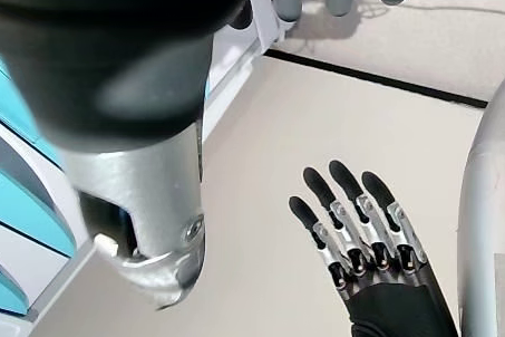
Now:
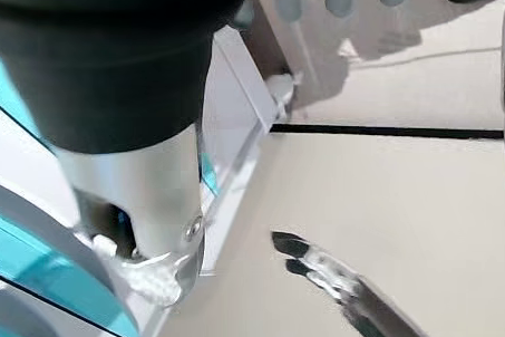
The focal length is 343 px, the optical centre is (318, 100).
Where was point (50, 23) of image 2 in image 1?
on the gripper
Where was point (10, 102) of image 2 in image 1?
out of view
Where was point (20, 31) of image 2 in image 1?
on the gripper
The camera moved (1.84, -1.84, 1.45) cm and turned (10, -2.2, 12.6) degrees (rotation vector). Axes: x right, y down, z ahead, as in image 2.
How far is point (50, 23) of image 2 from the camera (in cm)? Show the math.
In image 1: it moves with the camera, so can't triangulate
Estimated depth ≈ 4.6 cm
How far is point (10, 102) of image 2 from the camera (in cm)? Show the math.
In image 1: out of view, so can't triangulate
Estimated depth ≈ 35.1 cm
